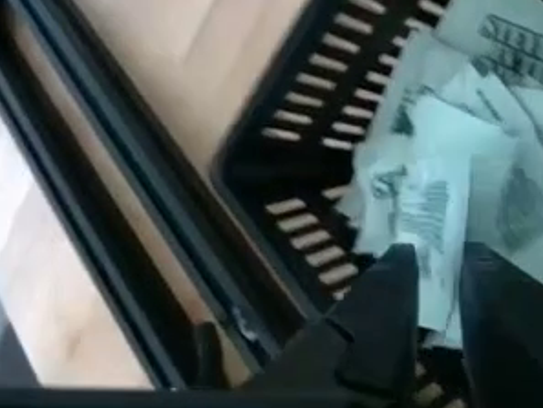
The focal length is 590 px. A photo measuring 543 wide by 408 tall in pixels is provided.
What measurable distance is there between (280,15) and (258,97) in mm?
77

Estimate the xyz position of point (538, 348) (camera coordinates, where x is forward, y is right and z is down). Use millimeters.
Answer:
(65, 31, 17)

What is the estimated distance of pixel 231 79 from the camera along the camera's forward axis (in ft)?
0.84

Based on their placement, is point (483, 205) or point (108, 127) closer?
point (483, 205)

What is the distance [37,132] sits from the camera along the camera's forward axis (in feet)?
1.11

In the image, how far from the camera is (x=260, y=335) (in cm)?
22.9

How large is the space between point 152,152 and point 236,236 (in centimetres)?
5.7

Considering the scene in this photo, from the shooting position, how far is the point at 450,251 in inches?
5.22

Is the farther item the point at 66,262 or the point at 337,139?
the point at 66,262

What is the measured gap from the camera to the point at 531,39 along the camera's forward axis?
0.493ft

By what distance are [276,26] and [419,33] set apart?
8.1 cm

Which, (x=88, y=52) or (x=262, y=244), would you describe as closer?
(x=262, y=244)

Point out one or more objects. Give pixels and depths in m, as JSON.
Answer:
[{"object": "black bin", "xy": [320, 70], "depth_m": 0.172}]

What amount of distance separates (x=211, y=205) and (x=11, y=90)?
6.37 inches

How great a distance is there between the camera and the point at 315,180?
7.94 inches

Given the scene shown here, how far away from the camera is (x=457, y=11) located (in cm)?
16.4

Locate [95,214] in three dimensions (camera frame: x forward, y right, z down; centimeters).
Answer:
(31.2, -8.6, 0.5)

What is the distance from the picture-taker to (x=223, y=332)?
24.7cm
